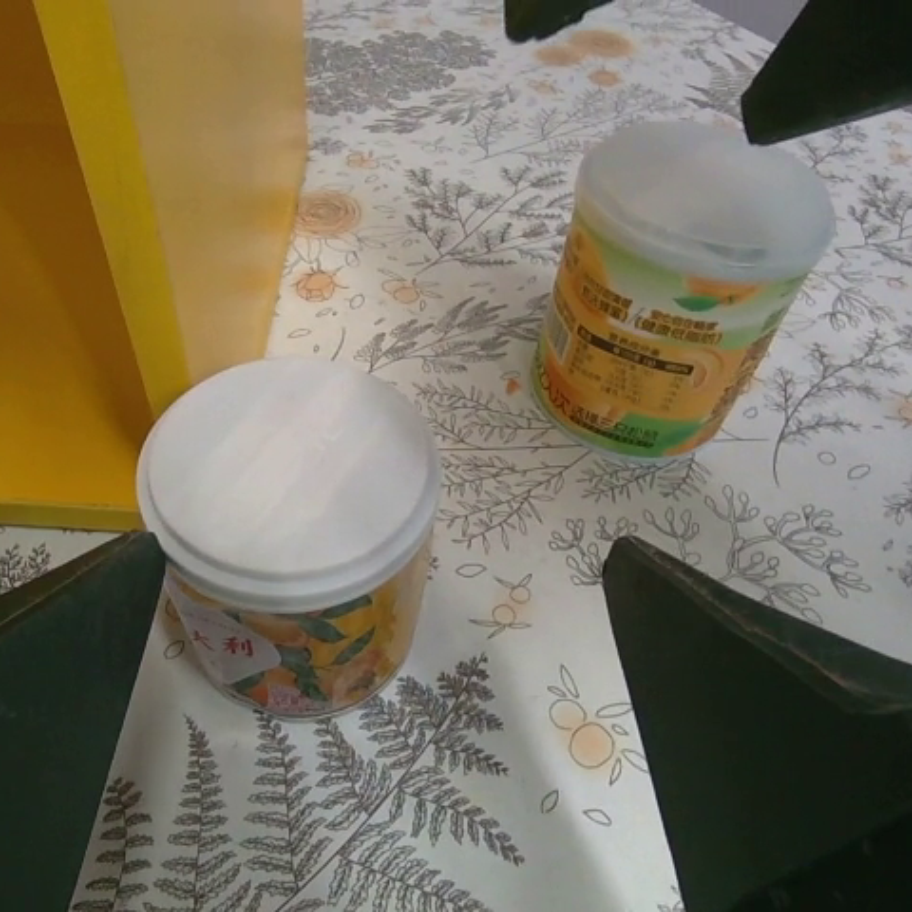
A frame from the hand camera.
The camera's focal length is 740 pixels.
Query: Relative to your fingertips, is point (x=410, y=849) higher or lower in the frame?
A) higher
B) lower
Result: B) lower
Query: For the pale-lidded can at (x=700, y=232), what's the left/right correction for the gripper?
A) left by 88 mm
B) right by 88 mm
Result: B) right by 88 mm
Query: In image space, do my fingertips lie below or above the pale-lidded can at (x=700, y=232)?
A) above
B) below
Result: B) below
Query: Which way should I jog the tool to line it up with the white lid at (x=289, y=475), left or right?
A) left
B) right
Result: A) left
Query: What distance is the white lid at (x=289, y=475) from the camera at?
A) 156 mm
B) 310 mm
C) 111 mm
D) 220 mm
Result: A) 156 mm
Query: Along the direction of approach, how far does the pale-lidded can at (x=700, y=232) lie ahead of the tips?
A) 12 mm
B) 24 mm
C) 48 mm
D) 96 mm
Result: D) 96 mm
